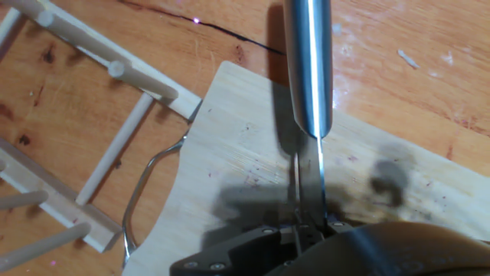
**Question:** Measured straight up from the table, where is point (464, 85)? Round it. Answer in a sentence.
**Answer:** Its height is 0 inches.

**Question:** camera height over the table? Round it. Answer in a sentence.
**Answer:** It's 11 inches up.

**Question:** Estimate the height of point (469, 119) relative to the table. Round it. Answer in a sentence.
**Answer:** Its height is 0 inches.

